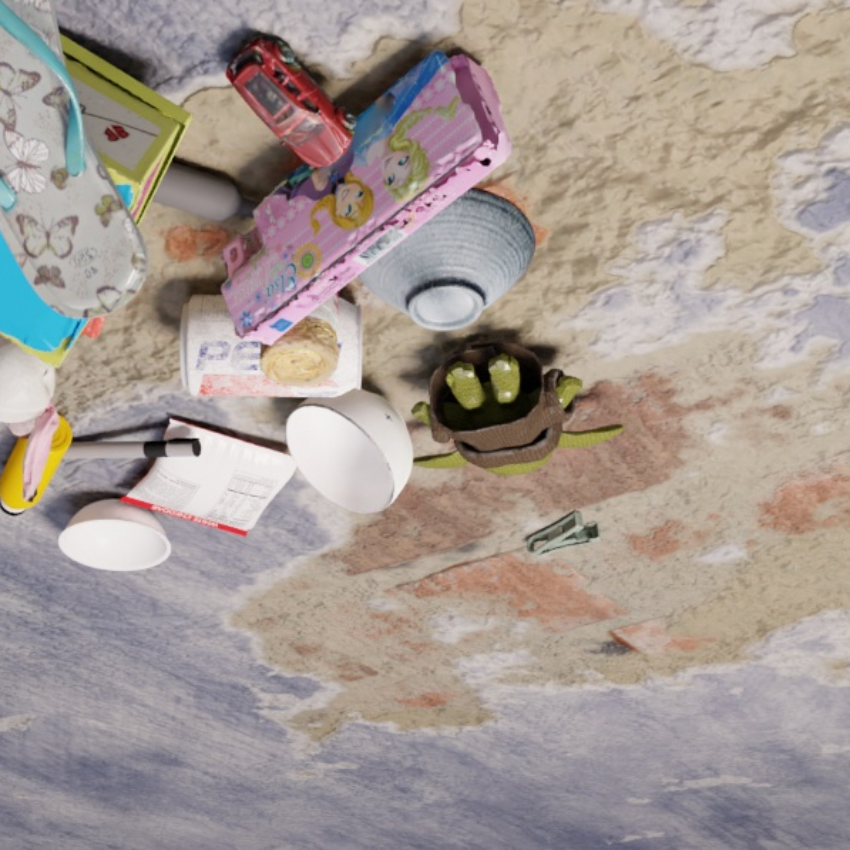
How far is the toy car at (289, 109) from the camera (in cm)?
81.3
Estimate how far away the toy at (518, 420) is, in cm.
107.4
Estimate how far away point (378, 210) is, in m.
0.818
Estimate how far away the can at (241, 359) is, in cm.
100.6
